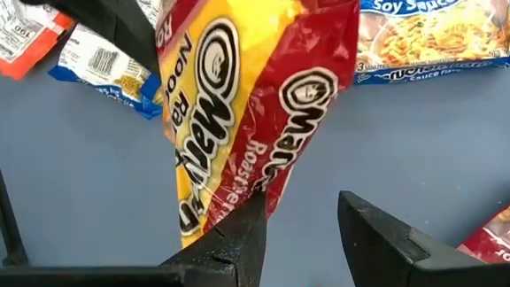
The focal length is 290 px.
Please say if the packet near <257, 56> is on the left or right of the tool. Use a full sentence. With respect to the fingers, the packet near <257, 56> is located on the left.
